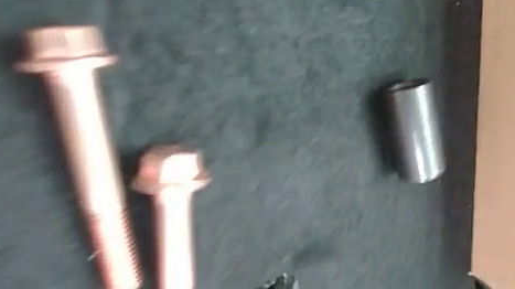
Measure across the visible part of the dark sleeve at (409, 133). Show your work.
Real size ≈ 2.0 cm
Edges: (392, 136), (439, 128)
Apparent size = sqrt((439 - 392)^2 + (136 - 128)^2) = 48 px
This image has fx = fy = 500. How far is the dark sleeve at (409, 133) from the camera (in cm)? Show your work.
Distance from the camera = focal length * real size / apparent size = 500 * 2.0 / 48 = 20.8 cm
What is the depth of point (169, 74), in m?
0.169
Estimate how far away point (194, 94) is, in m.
0.174
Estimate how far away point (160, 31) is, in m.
0.165
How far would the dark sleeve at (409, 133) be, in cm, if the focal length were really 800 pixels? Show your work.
Distance from the camera = focal length * real size / apparent size = 800 * 2.0 / 48 = 33.3 cm
